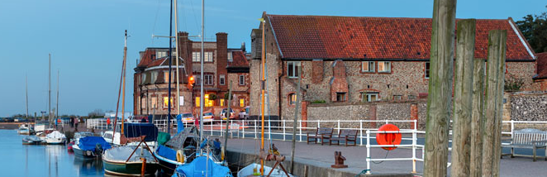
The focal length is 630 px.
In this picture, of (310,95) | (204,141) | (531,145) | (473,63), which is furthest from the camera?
(310,95)

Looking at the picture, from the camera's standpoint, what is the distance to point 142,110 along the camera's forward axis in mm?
73356

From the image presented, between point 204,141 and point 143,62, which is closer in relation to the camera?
point 204,141

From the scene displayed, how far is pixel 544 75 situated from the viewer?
46.5 metres

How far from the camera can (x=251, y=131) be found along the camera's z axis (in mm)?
41211

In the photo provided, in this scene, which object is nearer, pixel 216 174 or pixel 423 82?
pixel 216 174

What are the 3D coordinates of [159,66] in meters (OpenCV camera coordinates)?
(-12.58, -2.43, 69.44)

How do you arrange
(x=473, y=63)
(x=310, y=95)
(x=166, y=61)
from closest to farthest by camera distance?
(x=473, y=63) < (x=310, y=95) < (x=166, y=61)

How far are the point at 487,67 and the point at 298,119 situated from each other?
3384 centimetres

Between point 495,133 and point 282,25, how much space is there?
38782 millimetres

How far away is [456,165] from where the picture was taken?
8520 mm

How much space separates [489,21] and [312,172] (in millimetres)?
37433

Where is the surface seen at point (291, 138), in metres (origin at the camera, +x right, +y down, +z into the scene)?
(0.93, 2.63, 33.06)

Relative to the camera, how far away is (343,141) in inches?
1085

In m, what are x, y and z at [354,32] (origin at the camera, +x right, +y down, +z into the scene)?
(6.14, -4.25, 48.08)

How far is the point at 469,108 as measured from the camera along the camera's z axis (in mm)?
8427

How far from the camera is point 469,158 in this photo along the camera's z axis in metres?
8.58

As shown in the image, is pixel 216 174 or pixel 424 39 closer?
pixel 216 174

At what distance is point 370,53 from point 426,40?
16.9 feet

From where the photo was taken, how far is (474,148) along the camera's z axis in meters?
8.66

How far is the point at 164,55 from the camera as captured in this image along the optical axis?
7632 cm

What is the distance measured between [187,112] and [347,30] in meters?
25.8

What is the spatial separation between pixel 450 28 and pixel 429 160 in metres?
1.73
